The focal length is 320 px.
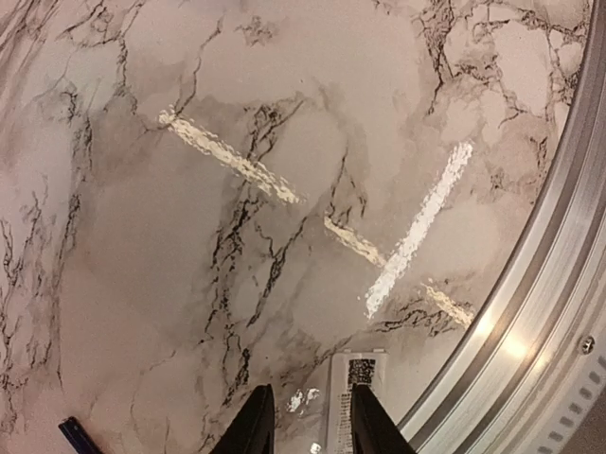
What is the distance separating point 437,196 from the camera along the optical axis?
0.394 feet

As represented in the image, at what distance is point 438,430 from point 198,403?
0.112 meters

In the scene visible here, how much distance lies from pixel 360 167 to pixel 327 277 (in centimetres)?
4.4

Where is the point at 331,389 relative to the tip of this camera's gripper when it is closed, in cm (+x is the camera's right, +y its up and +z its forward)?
(0.8, -1.1, 2.8)

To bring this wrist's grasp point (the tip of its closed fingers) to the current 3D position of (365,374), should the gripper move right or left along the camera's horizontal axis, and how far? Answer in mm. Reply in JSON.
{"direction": "right", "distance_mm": 22}

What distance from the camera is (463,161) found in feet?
0.394

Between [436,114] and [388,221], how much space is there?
0.050 meters

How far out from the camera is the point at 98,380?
0.119 m

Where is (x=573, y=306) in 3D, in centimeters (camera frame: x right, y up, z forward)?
(13.7, -3.8, 12.3)

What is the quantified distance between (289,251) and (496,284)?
91mm

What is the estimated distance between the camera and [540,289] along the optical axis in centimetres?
12.3

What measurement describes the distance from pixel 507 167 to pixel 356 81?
76mm

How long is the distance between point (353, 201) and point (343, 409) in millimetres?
87

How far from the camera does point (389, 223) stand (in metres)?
0.120

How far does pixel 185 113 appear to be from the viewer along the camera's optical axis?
11.7cm

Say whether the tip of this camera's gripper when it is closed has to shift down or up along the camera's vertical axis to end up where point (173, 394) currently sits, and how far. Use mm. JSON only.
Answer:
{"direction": "down", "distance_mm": 18}

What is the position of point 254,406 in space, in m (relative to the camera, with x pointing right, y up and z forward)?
(-0.015, -0.047, 0.077)

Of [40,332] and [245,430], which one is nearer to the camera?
[245,430]

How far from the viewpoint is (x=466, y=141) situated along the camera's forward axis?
12.0 cm

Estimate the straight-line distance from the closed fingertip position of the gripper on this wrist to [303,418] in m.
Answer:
0.039

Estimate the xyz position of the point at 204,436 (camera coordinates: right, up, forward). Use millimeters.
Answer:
(-48, -93, 121)

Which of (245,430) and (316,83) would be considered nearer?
(245,430)

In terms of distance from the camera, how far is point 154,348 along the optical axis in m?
0.119

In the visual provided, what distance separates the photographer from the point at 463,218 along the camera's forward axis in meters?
0.121

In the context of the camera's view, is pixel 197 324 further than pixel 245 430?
Yes
